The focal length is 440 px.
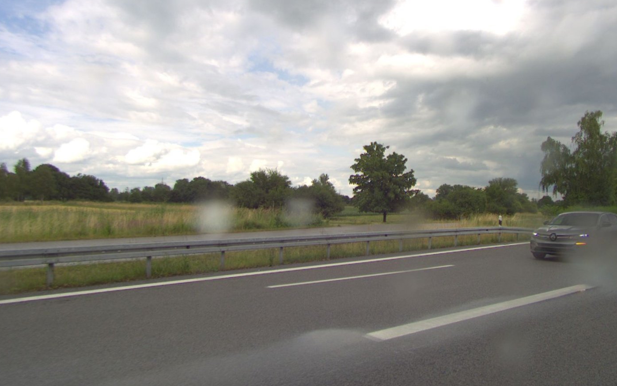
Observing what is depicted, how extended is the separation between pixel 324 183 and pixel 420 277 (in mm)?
63342

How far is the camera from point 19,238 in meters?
17.1

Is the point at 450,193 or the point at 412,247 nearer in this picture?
the point at 412,247

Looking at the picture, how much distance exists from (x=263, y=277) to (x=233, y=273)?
1069mm

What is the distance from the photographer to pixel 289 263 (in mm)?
12324

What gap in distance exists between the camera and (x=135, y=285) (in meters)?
8.72

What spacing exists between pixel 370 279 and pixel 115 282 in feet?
17.6

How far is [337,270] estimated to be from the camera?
35.4 ft

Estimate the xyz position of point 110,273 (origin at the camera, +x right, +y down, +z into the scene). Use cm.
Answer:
(-436, 172, 971)

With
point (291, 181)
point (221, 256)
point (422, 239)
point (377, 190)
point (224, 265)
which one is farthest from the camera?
point (291, 181)

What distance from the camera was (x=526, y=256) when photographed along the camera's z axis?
13775mm

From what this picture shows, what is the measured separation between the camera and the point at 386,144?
5311cm

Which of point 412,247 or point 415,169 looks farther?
point 415,169

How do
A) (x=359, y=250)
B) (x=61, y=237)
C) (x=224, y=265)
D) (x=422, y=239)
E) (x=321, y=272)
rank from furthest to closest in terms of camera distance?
(x=422, y=239), (x=61, y=237), (x=359, y=250), (x=224, y=265), (x=321, y=272)

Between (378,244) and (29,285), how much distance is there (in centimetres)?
1114

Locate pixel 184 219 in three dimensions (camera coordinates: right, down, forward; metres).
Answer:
(-6.45, 1.37, 23.06)

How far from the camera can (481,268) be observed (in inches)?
431

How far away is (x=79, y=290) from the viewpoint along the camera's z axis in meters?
8.20

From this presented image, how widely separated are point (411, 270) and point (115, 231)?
14245 millimetres

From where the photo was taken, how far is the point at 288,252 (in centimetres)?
1350

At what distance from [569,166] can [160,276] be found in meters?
83.5

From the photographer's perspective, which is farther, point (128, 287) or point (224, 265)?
point (224, 265)

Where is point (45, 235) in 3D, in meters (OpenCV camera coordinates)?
(-10.41, 1.65, 17.65)
